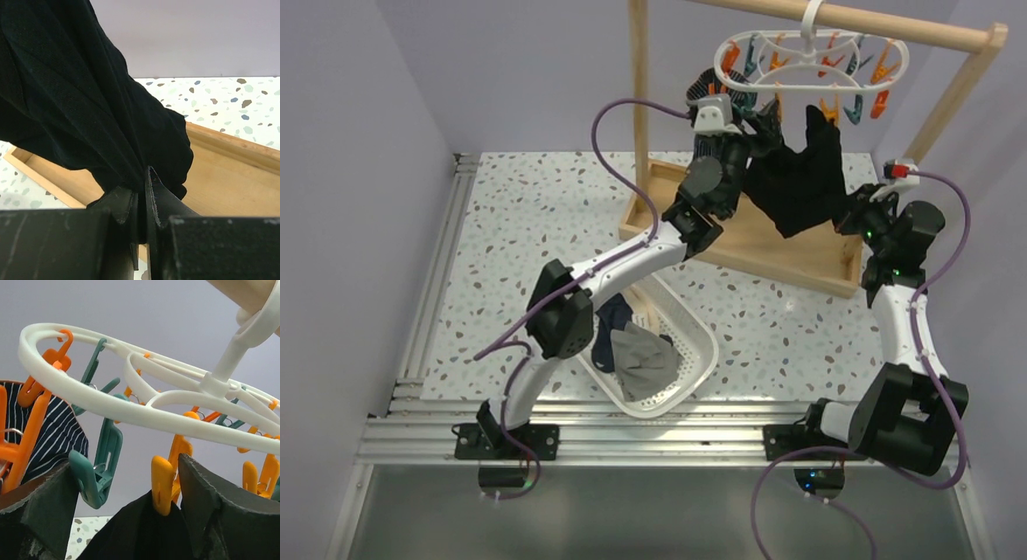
Q1. What left-right shift would put the TCP in line with the orange clip at (162, 487)? Roughly is fine.
A1. 2cm right.

